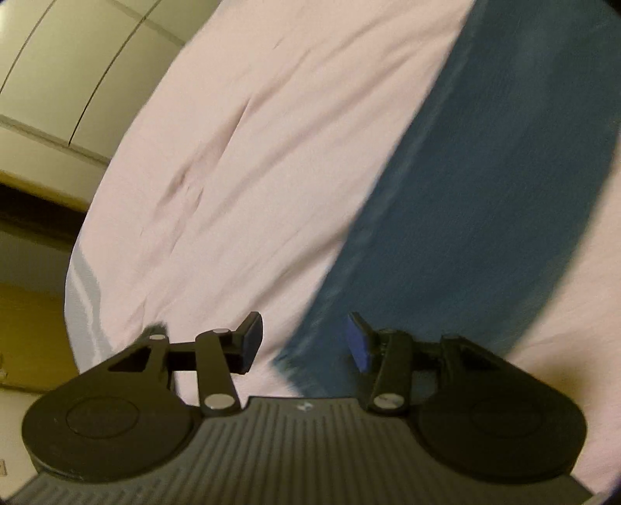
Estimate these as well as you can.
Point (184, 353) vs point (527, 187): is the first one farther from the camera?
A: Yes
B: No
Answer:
B
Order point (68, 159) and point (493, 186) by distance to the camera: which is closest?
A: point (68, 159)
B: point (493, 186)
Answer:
B
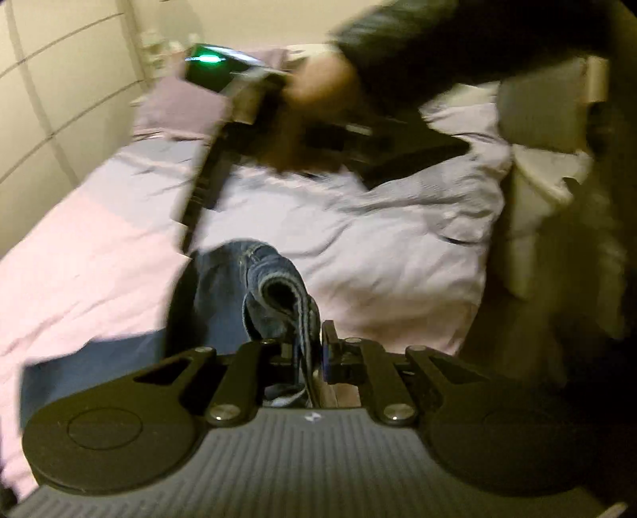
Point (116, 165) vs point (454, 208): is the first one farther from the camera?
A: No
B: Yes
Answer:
B
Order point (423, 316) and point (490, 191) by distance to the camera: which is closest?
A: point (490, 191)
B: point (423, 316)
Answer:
B
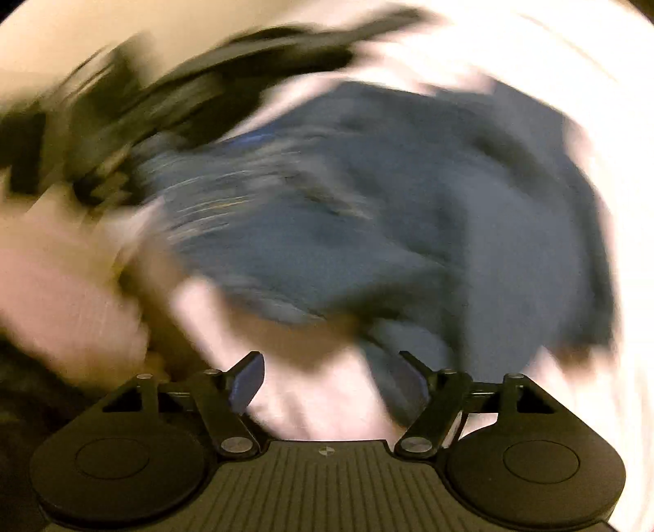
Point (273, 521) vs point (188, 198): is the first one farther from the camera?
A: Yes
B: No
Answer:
B
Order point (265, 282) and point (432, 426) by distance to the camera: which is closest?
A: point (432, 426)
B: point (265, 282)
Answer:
A
